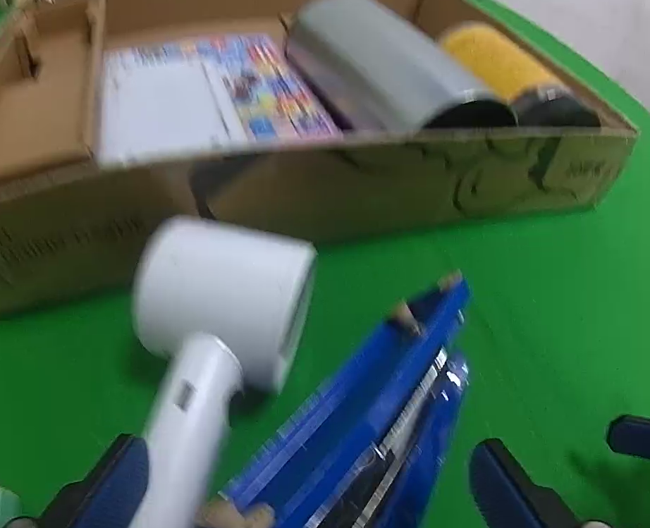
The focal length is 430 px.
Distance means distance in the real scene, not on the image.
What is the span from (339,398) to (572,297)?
0.642 ft

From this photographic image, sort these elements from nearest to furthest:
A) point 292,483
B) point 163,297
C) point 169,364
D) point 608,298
point 292,483
point 163,297
point 169,364
point 608,298

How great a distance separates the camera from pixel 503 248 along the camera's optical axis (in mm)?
267

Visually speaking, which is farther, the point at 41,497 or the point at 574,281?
the point at 574,281

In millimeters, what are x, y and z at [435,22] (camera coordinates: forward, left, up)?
(443, -131, 288)

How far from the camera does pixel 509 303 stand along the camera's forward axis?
23.8 centimetres

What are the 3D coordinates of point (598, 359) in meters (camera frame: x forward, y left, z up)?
(0.224, -0.170, -0.054)

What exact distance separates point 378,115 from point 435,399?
0.141 m

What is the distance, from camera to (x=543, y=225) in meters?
0.293

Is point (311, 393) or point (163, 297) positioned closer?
point (163, 297)

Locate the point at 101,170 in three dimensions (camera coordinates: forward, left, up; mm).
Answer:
(150, 86, 38)

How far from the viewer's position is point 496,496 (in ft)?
0.293

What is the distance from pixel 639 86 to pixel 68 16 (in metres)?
2.126

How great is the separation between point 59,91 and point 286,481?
0.250 metres

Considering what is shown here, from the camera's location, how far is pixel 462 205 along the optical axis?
257 millimetres

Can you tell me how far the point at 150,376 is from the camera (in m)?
0.174

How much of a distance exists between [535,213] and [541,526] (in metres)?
0.271

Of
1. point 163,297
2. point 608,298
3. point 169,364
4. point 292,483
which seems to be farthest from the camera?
point 608,298

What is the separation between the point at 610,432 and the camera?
163mm

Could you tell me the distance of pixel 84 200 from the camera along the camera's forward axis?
0.505 ft

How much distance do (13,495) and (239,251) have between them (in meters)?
0.139

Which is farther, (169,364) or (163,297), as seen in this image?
(169,364)

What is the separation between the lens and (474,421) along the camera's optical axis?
7.40 inches
